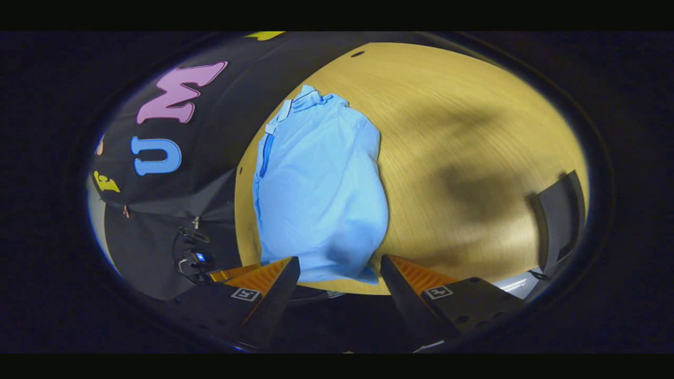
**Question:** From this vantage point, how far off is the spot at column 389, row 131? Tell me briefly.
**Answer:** Roughly 17.8 centimeters.

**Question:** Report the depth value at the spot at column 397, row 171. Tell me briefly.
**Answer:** Estimated at 17.0 centimeters.

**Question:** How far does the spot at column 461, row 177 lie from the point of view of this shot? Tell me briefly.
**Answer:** 11.8 centimeters.

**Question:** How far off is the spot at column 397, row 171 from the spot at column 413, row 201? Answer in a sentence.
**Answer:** It comes to 4.3 centimeters.

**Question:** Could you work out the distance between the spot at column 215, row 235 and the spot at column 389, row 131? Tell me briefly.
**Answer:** About 116.6 centimeters.

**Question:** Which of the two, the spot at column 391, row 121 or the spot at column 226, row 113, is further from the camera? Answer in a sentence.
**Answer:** The spot at column 226, row 113 is further away.

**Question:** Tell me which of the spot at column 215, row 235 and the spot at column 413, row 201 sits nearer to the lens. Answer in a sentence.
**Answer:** The nearer one is the spot at column 413, row 201.

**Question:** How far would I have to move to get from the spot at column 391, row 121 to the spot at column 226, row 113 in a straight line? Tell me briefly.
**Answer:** ~64.4 centimeters

